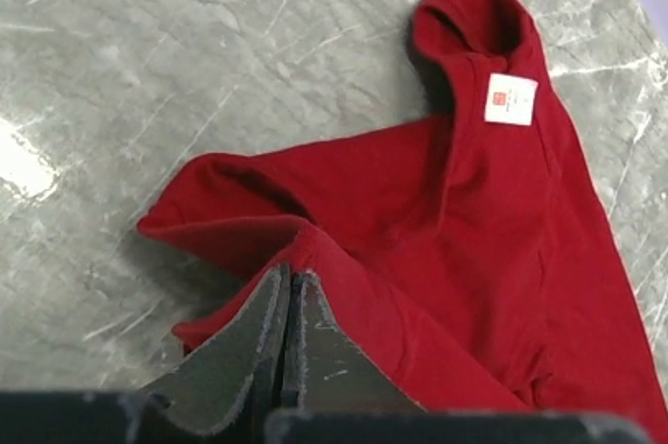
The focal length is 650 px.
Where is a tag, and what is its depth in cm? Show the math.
Location: (510, 96)
Edges: (507, 123), (514, 75)
Apparent span = sqrt((514 - 507)^2 + (123 - 75)^2) = 49 px
Actual span ≈ 2.6 cm
Distance from the camera = focal length * actual span / apparent span = 650 * 2.6 / 49 = 34.5 cm
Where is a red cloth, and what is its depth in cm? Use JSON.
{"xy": [456, 240], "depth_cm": 38.2}
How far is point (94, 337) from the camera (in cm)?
29.9
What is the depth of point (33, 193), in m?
0.286
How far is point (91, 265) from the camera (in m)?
0.298
